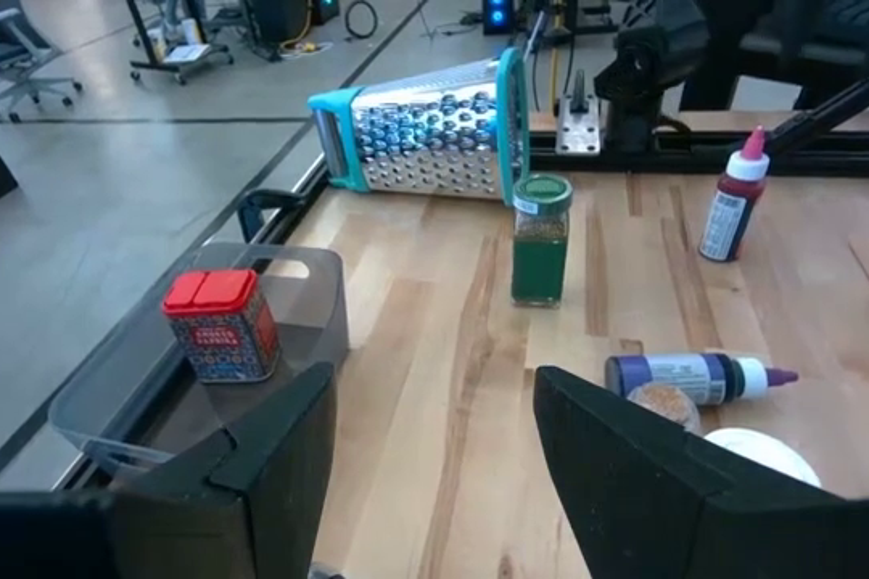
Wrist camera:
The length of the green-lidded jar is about 10.9 centimeters.
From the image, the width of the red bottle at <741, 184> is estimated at 3.1 centimeters.
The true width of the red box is 7.1 centimeters.
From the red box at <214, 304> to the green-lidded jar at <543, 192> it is 25.7 centimeters.
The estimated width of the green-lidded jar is 4.1 centimeters.
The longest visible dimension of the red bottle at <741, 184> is 11.5 centimeters.
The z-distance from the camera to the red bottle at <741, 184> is 42.5 centimeters.
